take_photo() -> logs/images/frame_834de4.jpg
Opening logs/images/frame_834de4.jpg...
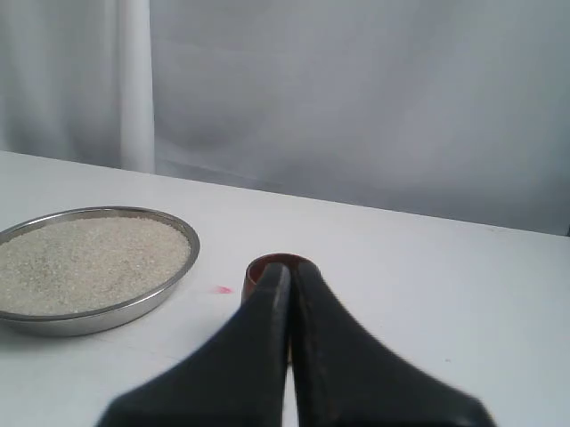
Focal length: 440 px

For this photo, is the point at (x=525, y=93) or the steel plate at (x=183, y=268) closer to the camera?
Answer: steel plate at (x=183, y=268)
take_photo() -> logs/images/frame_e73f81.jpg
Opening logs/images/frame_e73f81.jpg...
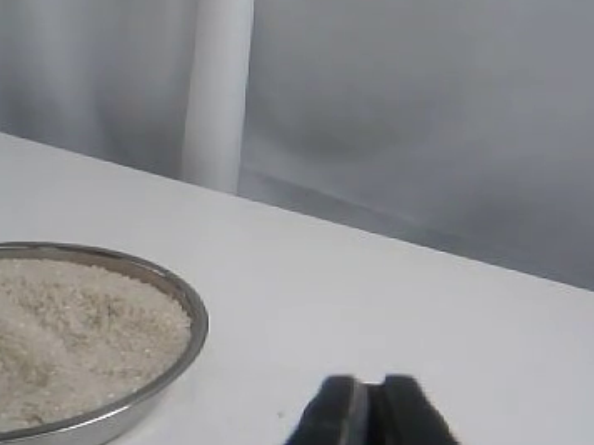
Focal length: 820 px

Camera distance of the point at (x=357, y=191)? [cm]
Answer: 94.3
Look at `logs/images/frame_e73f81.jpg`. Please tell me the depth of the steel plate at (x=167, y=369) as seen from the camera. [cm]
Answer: 47.3
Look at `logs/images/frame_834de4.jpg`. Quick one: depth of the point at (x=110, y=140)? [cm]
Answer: 91.7
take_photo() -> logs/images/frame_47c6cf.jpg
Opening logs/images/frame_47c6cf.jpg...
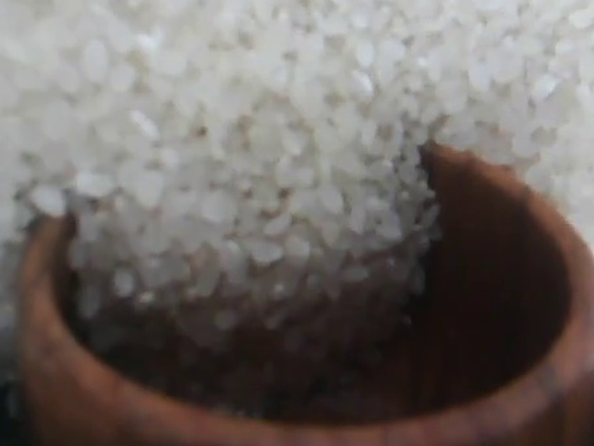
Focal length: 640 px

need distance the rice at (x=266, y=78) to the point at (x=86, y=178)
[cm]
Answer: 2.8
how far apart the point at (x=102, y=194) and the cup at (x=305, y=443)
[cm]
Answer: 4.3
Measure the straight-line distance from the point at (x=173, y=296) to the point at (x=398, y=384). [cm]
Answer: 4.4
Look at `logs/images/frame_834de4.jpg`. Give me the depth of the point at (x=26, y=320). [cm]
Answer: 37.2
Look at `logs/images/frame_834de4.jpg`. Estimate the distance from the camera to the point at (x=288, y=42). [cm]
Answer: 80.0
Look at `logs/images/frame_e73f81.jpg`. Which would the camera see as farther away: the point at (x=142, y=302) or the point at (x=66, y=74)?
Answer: point at (x=66, y=74)
